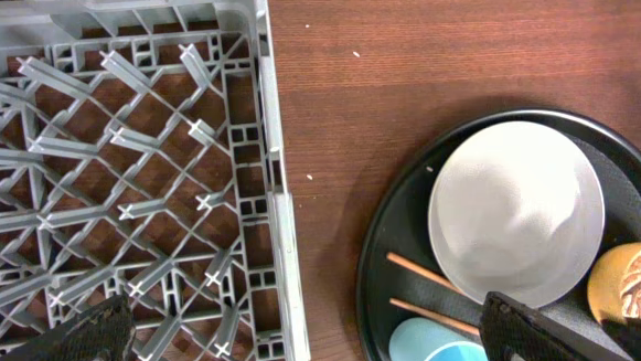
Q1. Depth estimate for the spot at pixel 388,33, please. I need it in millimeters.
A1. 366 millimeters.

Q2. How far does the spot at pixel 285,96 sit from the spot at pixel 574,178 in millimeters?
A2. About 310 millimeters apart.

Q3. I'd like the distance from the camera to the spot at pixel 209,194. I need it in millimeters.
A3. Around 323 millimeters.

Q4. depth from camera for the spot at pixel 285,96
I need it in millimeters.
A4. 351 millimeters.

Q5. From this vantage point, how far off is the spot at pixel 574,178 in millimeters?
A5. Somewhere near 377 millimeters.

